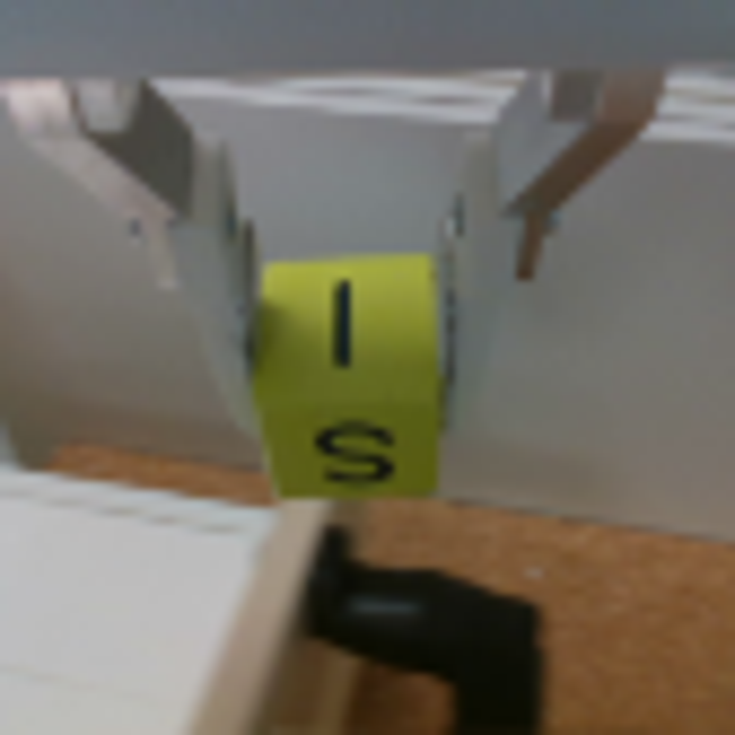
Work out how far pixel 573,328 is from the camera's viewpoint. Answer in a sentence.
It's roughly 43.5 cm from the lens.

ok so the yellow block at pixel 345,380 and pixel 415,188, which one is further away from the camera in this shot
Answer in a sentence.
I'd go with pixel 415,188.

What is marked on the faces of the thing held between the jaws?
Black letters, an I and an S

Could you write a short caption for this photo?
A gripper holds a yellow-green lettered block above a brown surface.

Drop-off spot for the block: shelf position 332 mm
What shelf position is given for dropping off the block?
The drop-off shelf position is 332 mm.

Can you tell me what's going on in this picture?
A two-fingered gripper is holding a yellow-green block with black letters, with a black object, a pale strip and a white surface below it on a speckled brown surface.

